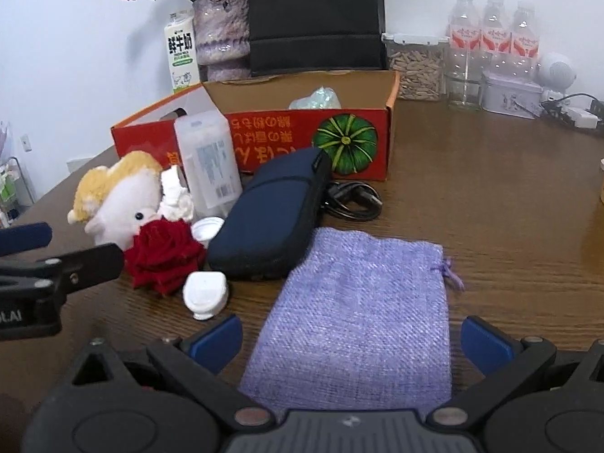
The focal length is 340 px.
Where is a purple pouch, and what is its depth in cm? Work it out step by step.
Location: (355, 333)
Opposite edges: (266, 320), (448, 323)
Apparent size = √((448 − 266)² + (323 − 320)²) = 182 px
True size ≈ 9.6 cm
Depth = focal length × true size / apparent size = 340 × 9.6 / 182 = 17.9 cm
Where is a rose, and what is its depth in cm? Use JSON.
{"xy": [164, 253], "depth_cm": 19.0}
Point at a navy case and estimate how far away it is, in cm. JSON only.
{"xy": [265, 236], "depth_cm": 19.4}
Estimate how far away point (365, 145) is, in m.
0.295
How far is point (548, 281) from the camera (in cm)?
20.0
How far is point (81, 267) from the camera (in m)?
0.121
